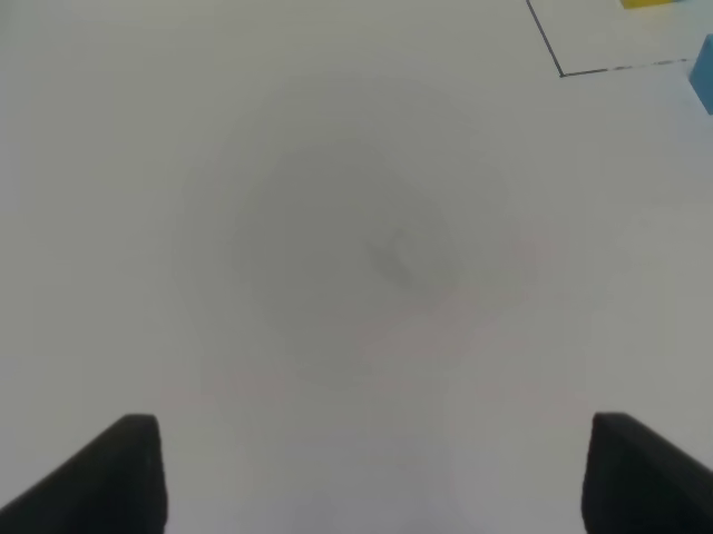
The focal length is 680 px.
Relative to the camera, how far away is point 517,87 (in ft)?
1.65

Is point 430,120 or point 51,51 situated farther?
point 51,51

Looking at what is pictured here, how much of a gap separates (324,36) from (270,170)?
0.15 m

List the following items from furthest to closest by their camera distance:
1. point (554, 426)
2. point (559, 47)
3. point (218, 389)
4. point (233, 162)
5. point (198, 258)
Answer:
point (559, 47) > point (233, 162) > point (198, 258) > point (218, 389) > point (554, 426)

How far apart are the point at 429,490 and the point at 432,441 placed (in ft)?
0.08

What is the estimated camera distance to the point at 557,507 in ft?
1.09

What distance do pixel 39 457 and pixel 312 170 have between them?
24.2cm

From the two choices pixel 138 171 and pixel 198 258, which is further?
pixel 138 171

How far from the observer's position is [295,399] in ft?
1.23

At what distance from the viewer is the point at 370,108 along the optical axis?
1.644 feet

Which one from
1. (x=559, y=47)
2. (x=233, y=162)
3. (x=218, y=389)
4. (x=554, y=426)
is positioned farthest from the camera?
(x=559, y=47)

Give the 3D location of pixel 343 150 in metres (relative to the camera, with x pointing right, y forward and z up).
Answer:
(-0.008, 0.479, 0.080)

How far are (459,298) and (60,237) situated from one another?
0.863 feet

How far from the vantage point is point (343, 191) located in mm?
457

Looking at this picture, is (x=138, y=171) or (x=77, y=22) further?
(x=77, y=22)

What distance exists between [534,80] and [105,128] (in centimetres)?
32.0

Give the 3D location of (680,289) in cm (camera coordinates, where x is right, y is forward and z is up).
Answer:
(18.9, 39.9, -1.6)

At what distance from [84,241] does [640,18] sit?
449 millimetres

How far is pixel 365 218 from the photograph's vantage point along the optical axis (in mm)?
443

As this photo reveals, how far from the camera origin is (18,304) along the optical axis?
0.42 m

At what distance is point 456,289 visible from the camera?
40.8 centimetres

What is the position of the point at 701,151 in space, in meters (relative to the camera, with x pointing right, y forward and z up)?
(0.231, 0.457, 0.074)

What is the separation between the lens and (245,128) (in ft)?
1.63
